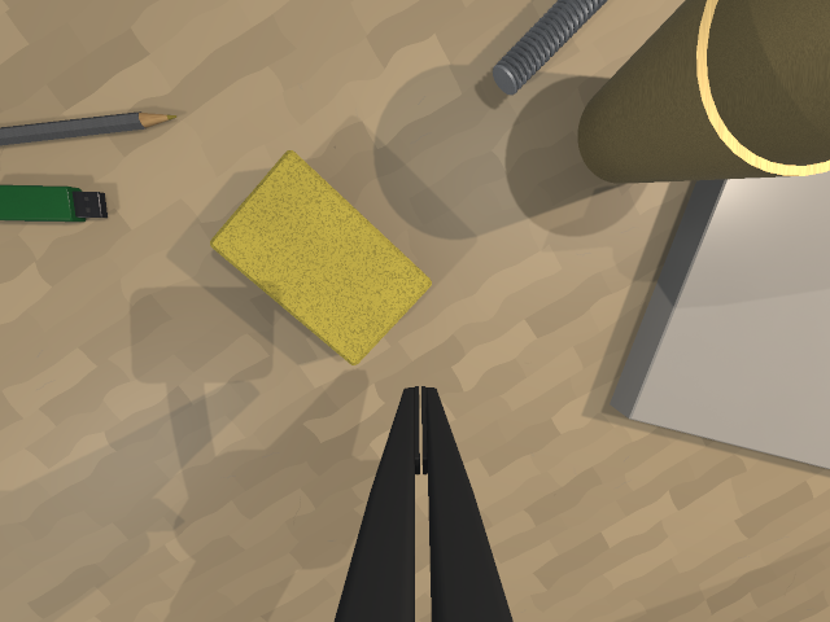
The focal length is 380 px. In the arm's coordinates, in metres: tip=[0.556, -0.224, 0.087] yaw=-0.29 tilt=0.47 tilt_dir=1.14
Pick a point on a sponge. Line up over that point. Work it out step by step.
Sponge: at (320, 259)
Spot straight below the gripper: (409, 338)
Offset right in the image ≈ -0.041 m
Offset up in the image ≈ 0.046 m
Image right, in the arm's axes = (cos(yaw), sin(yaw)) = (cos(-0.29), sin(-0.29)) = (0.958, -0.286)
Image up, in the arm's axes = (-sin(yaw), cos(yaw)) = (0.286, 0.958)
Move = offset right × image right + offset up × image up = -0.041 × (0.958, -0.286) + 0.046 × (0.286, 0.958) = (-0.026, 0.056) m
Goal = tip + move = (0.556, -0.224) + (-0.026, 0.056) = (0.530, -0.168) m
Distance to move = √((-0.026)² + 0.056²) = 0.062 m
Lined up to begin with (within 0.02 m)? 0.062 ≥ 0.02, so no
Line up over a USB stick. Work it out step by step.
USB stick: at (49, 204)
Spot straight below the gripper: (409, 338)
Offset right in the image ≈ -0.169 m
Offset up in the image ≈ 0.074 m
Image right, in the arm's axes = (cos(yaw), sin(yaw)) = (cos(-0.29), sin(-0.29)) = (0.958, -0.286)
Image up, in the arm's axes = (-sin(yaw), cos(yaw)) = (0.286, 0.958)
Move = offset right × image right + offset up × image up = -0.169 × (0.958, -0.286) + 0.074 × (0.286, 0.958) = (-0.141, 0.119) m
Goal = tip + move = (0.556, -0.224) + (-0.141, 0.119) = (0.415, -0.105) m
Distance to move = √((-0.141)² + 0.119²) = 0.185 m
Lined up to begin with (within 0.02 m)? 0.185 ≥ 0.02, so no
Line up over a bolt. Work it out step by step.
Bolt: at (542, 42)
Spot straight below the gripper: (409, 338)
Offset right in the image ≈ 0.060 m
Offset up in the image ≈ 0.139 m
Image right, in the arm's axes = (cos(yaw), sin(yaw)) = (cos(-0.29), sin(-0.29)) = (0.958, -0.286)
Image up, in the arm's axes = (-sin(yaw), cos(yaw)) = (0.286, 0.958)
Move = offset right × image right + offset up × image up = 0.060 × (0.958, -0.286) + 0.139 × (0.286, 0.958) = (0.097, 0.116) m
Goal = tip + move = (0.556, -0.224) + (0.097, 0.116) = (0.653, -0.108) m
Distance to move = √(0.097² + 0.116²) = 0.151 m
Lined up to begin with (within 0.02 m)? 0.151 ≥ 0.02, so no
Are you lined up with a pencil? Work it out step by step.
Pencil: at (81, 127)
Spot straight below the gripper: (409, 338)
Offset right in the image ≈ -0.151 m
Offset up in the image ≈ 0.107 m
Image right, in the arm's axes = (cos(yaw), sin(yaw)) = (cos(-0.29), sin(-0.29)) = (0.958, -0.286)
Image up, in the arm's axes = (-sin(yaw), cos(yaw)) = (0.286, 0.958)
Move = offset right × image right + offset up × image up = -0.151 × (0.958, -0.286) + 0.107 × (0.286, 0.958) = (-0.114, 0.146) m
Goal = tip + move = (0.556, -0.224) + (-0.114, 0.146) = (0.442, -0.078) m
Distance to move = √((-0.114)² + 0.146²) = 0.185 m
Lined up (within 0.02 m)? 0.185 ≥ 0.02, so no
